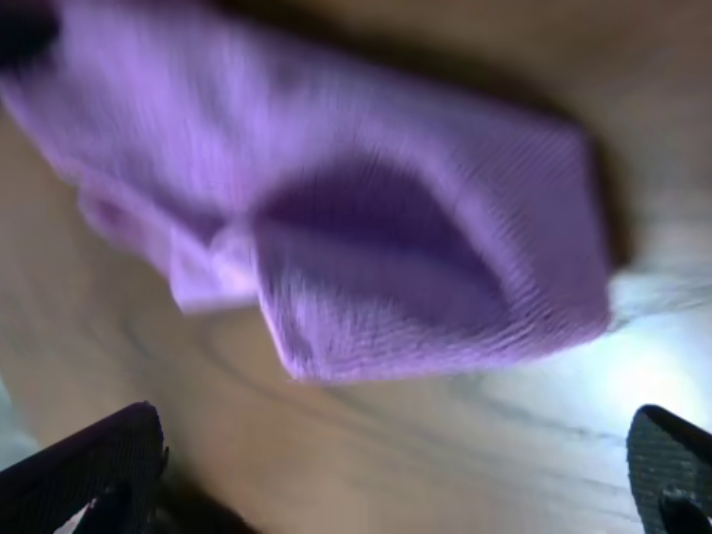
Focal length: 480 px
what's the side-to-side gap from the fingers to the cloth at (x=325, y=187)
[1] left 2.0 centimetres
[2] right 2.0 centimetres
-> 1
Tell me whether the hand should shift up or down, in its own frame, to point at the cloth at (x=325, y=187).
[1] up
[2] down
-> 1
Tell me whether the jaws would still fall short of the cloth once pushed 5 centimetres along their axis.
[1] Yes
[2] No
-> 1
